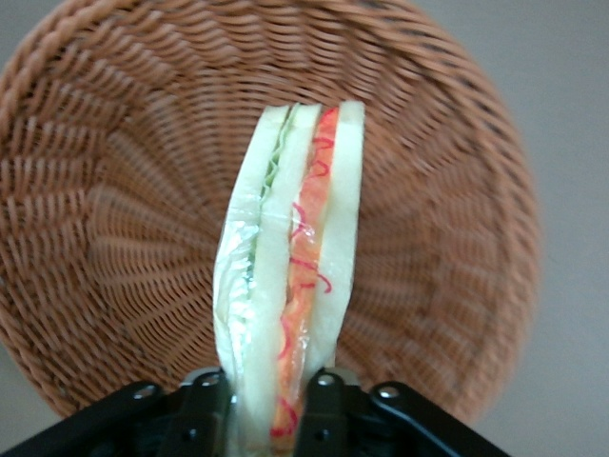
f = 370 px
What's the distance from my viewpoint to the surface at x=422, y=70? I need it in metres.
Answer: 0.160 m
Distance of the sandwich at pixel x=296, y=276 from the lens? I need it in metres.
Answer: 0.130 m
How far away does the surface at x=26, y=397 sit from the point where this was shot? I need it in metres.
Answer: 0.286 m
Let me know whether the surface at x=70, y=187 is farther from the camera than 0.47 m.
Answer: no
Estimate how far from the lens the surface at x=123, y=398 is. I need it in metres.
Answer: 0.106 m
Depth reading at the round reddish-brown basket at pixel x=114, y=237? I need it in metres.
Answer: 0.233 m
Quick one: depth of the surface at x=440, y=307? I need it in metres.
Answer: 0.219 m
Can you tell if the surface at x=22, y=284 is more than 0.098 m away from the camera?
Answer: yes
